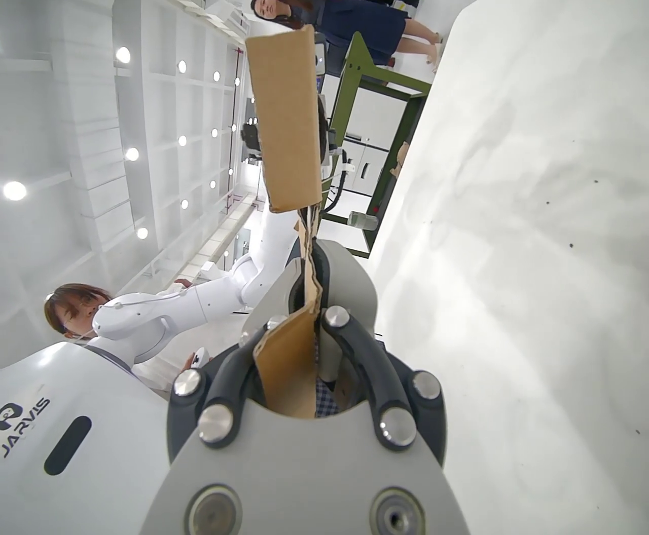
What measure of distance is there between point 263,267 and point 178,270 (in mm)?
5815

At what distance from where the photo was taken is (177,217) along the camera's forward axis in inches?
204.63

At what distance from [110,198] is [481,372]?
195.22 inches

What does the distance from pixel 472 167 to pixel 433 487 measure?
358 mm

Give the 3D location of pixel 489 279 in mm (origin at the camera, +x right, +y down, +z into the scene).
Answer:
(185, 23, 251)

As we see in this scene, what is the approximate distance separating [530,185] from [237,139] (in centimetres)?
708.6

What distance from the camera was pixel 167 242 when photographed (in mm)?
5105

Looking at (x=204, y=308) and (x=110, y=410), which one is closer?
(x=110, y=410)

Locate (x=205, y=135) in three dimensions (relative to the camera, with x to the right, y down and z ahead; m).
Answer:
(-2.470, -2.727, 5.285)

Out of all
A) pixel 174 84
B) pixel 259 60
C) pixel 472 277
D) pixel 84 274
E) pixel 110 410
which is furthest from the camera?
pixel 174 84

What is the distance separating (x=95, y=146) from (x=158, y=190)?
1.299 m

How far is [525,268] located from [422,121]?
1.270 feet

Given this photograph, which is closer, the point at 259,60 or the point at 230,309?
the point at 259,60

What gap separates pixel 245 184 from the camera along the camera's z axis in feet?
22.057

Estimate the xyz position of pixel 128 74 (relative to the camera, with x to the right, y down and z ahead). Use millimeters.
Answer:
(-2861, -2801, 3437)

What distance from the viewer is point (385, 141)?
3.813 feet

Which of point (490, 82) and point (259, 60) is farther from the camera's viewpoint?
point (490, 82)

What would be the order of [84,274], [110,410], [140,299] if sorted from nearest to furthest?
1. [110,410]
2. [140,299]
3. [84,274]

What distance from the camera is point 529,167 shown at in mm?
222

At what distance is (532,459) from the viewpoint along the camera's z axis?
0.166 metres

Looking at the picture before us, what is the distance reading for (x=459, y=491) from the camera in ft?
0.749

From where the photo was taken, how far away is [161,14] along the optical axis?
3.457m

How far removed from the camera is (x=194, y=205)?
5.656m
